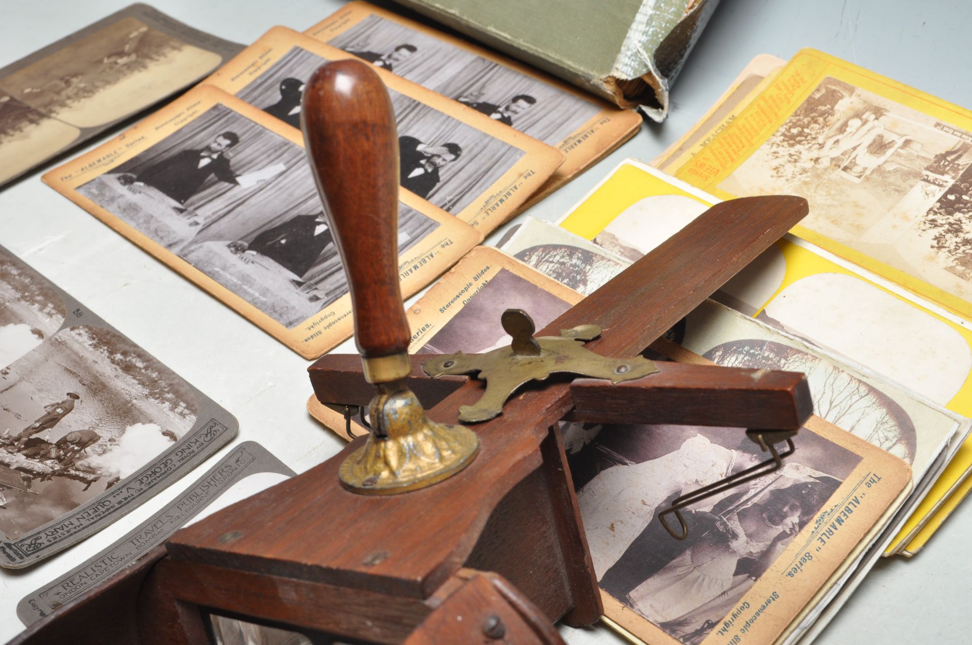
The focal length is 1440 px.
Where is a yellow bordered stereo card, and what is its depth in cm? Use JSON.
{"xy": [246, 215], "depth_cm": 66.2}
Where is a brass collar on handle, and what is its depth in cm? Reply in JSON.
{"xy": [403, 438], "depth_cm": 40.0}
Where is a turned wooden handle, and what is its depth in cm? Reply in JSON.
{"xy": [360, 194], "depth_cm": 36.9}
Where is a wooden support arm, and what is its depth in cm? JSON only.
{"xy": [627, 396], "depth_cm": 42.0}
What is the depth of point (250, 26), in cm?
80.1
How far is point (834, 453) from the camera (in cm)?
49.7
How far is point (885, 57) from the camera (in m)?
0.69
